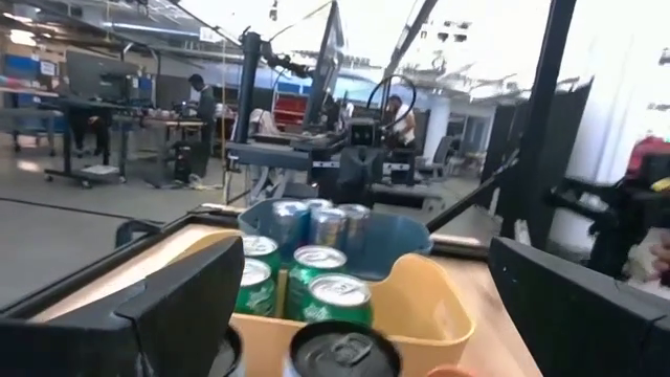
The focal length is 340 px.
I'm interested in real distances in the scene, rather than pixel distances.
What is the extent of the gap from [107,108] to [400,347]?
4960 millimetres

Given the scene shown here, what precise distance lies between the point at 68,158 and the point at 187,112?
146.1cm

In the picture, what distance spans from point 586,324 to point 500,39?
198.42 inches

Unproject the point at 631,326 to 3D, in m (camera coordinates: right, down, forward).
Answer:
(0.054, 0.025, 0.061)

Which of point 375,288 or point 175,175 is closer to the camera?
point 375,288

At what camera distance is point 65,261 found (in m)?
2.09

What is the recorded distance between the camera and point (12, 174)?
3730 millimetres

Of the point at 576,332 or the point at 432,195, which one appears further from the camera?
the point at 432,195

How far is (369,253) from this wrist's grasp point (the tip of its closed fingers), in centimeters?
52.5

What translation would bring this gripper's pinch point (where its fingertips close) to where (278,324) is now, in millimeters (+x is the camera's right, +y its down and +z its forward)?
(-52, 75, 132)

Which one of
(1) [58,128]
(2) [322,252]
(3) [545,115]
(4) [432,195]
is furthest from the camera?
(1) [58,128]

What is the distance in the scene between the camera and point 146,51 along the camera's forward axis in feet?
14.18

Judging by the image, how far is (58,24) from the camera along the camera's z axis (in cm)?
410.6

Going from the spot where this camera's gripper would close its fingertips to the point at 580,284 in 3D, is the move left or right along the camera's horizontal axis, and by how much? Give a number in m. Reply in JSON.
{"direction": "right", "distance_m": 0.043}

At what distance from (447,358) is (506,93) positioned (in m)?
4.87

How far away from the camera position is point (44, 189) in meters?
3.41

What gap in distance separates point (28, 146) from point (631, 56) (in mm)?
7273

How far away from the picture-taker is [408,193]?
4.162 feet

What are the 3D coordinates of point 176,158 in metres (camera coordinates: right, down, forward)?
(-2.139, -0.439, 4.471)

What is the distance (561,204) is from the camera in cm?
72.1

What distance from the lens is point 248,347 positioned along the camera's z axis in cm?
24.7

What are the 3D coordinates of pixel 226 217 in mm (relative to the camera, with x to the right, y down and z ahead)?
(-255, 58, 777)

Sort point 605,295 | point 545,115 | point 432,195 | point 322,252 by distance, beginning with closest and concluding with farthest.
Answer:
point 605,295
point 322,252
point 545,115
point 432,195

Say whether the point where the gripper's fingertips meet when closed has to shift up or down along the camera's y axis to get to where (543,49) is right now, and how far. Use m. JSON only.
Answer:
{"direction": "up", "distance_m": 0.305}

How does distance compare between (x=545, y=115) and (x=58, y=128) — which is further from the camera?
(x=58, y=128)

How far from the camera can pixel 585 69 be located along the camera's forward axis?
3563mm

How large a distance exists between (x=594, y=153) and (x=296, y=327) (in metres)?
4.46
